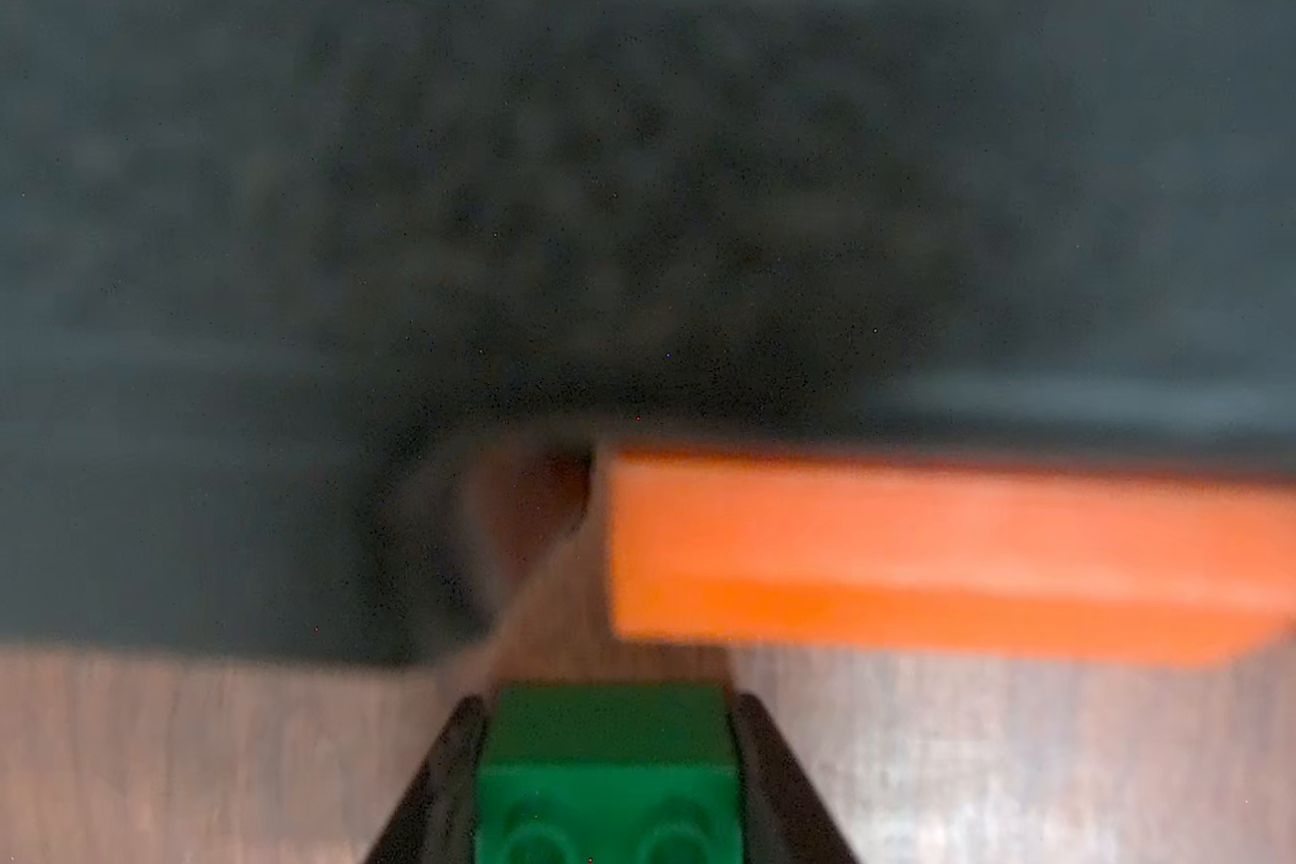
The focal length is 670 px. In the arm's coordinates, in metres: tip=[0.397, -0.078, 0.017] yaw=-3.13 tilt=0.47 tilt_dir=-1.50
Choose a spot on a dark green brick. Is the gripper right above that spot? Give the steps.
Dark green brick: pixel (609, 817)
Where the gripper would land: (615, 715)
Gap right in the picture ~ -0.001 m
Gap up in the picture ~ -0.004 m
Picture right, in the arm's axes = (cos(yaw), sin(yaw)) = (cos(-3.13), sin(-3.13)) = (-1.000, -0.012)
Picture up, in the arm's axes = (-sin(yaw), cos(yaw)) = (0.012, -1.000)
Move = gap right * picture right + gap up * picture up = -0.001 * (-1.000, -0.012) + (-0.004) * (0.012, -1.000) = (0.001, 0.004) m
Goal = tip + move = (0.397, -0.078) + (0.001, 0.004) = (0.398, -0.074) m
Length of the move = sqrt(0.001**2 + 0.004**2) = 0.004 m
Lined up (within 0.02 m)? 0.004 < 0.02, so yes
